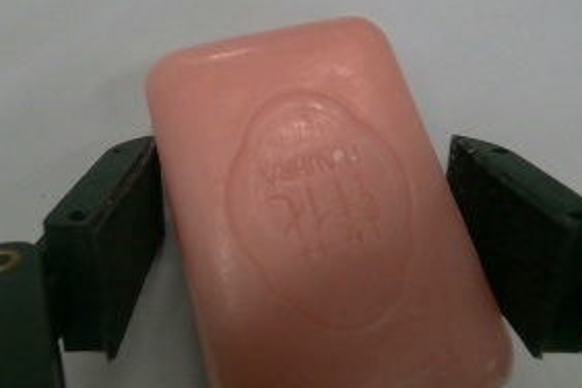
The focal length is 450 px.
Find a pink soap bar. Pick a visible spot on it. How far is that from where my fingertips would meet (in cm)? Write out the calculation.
Where the fingertips would meet: pixel (294, 170), depth ≈ 11.4 cm
Pink soap bar: pixel (341, 300), depth ≈ 7.5 cm
Forward = object depth - fingertip depth = 7.5 - 11.4 = -3.9 cm
Right of the fingertips ≈ 0.5 cm
Down from the fingertips ≈ 1.9 cm
Distance = √(forward² + right² + down²) = √((-3.9)² + 0.5² + 1.9²) = 4.4 cm
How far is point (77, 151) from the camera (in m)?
0.110
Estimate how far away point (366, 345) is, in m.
0.073
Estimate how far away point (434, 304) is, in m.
0.076
